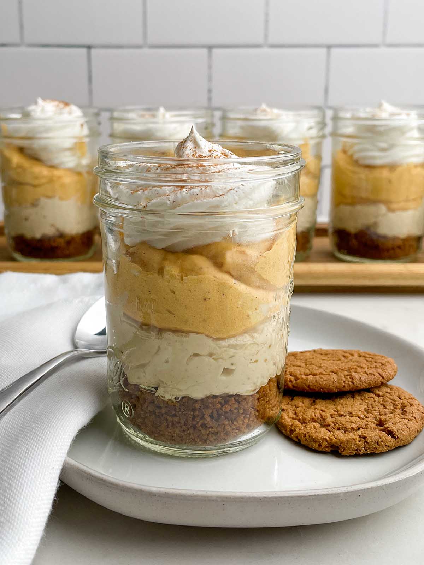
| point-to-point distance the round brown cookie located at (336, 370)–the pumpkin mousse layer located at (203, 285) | 3.4 in |
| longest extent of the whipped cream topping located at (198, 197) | 2.5 in |
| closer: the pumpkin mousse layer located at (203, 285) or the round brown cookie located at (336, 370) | the pumpkin mousse layer |
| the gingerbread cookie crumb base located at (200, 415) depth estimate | 14.1 in |
